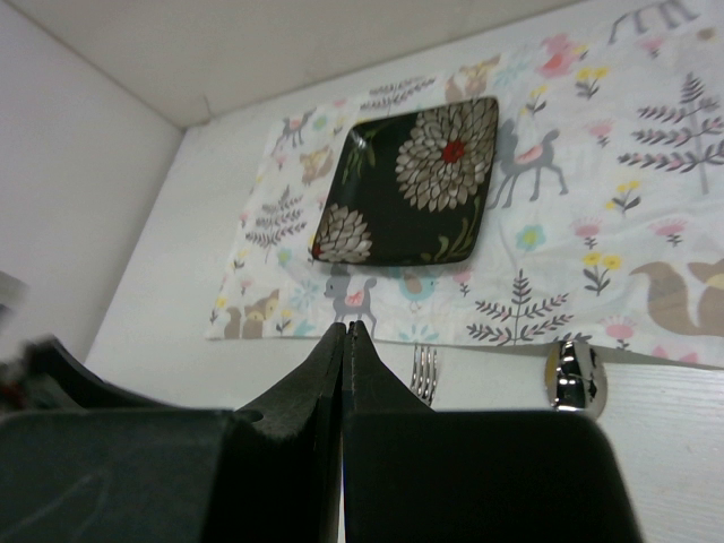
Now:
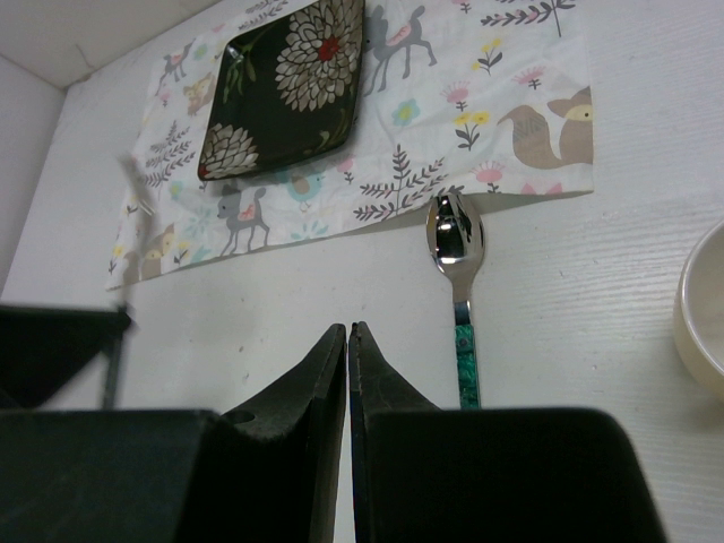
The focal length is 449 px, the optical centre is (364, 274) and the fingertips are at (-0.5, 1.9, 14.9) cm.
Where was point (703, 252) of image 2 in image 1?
out of view
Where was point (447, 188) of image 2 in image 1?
[573, 334]
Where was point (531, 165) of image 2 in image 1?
[665, 327]
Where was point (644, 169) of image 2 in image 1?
out of view
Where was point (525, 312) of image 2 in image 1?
[645, 480]
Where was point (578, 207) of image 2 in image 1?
[713, 381]
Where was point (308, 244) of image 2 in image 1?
[415, 347]
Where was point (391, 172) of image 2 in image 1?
[510, 295]
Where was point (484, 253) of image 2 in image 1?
[604, 405]
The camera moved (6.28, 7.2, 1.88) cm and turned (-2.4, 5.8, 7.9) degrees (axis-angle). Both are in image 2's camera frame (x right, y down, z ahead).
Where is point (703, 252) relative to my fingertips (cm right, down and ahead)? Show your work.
Same point in image 1: out of view, so can't triangulate
Estimated depth ≈ 16.8 cm
Right of the camera ≈ 12.9 cm
Down from the camera ≈ -0.8 cm
Offset = (right, down, depth) - fingertips = (12.9, -0.8, 16.8) - (-0.5, 1.9, 14.9) = (13.4, -2.7, 1.9) cm
Between the fingers? no
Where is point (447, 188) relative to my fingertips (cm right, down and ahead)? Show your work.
Same point in image 1: (573, 334)
Lens distortion: small
Without the rotation = (573, 334) rotated by (2.4, -5.8, -7.9) degrees = (524, 288)
Shift in y = 288 - 188 = 100 px
Pixels from centre = 288 - 274 = 14 px
Depth = (focal length × move down - pixels from centre × move ahead) / shift = (449 × 7.2 - 14 × 1.88) / 100 = (3232.8 - 26.32) / 100 = 3206.48 / 100 = 32.1 cm
Right of the camera = (x - centre x) × depth / focal length = (447 - 364) × 32.1 / 449 = 5.9 cm
Down from the camera = (y - centre y) × depth / focal length = (188 - 274) × 32.1 / 449 = -6.1 cm
Offset = (right, down, depth) - fingertips = (5.9, -6.1, 32.1) - (-0.5, 1.9, 14.9) = (6.4, -8.0, 17.2) cm
Between the fingers? no
